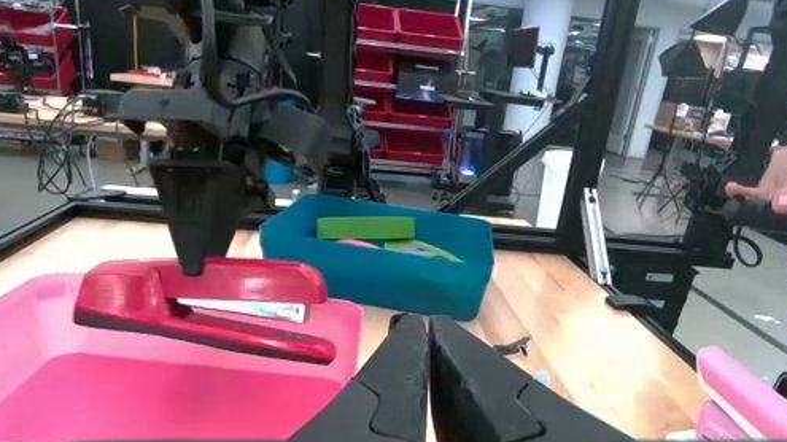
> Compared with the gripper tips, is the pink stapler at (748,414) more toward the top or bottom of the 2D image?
bottom
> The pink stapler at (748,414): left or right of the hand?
right
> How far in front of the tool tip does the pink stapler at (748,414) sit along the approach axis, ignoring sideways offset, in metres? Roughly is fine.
0.17
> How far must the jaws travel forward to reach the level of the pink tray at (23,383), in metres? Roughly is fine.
0.22
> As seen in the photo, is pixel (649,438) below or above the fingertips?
below
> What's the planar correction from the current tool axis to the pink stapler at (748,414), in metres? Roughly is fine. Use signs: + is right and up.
0.22, -0.15
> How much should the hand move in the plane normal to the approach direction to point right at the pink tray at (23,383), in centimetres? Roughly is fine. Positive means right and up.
-27, -16
